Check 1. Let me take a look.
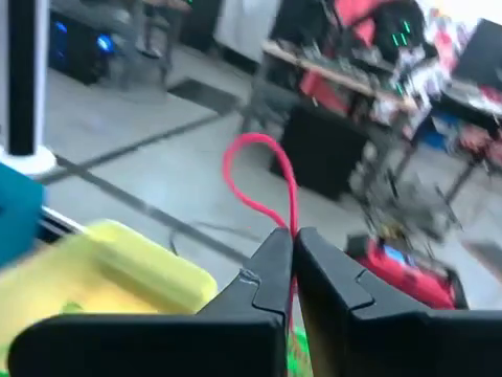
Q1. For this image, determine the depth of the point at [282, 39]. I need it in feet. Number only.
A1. 9.7

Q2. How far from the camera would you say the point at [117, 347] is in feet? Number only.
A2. 0.1

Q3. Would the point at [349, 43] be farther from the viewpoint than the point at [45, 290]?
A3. Yes.

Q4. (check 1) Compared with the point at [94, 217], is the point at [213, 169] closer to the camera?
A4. No.

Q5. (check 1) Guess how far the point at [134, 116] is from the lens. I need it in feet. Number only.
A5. 9.0

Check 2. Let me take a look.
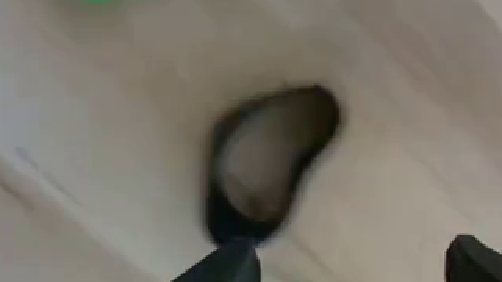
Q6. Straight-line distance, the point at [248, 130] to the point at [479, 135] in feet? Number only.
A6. 0.2

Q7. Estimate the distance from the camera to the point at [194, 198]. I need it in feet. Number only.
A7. 0.5

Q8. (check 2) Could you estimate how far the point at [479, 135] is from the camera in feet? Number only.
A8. 0.5

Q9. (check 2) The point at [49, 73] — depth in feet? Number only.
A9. 0.5

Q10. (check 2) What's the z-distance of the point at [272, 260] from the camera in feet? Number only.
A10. 0.6

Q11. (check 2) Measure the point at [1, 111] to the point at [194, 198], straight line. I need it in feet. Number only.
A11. 0.2

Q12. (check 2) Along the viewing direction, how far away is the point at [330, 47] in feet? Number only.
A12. 0.5

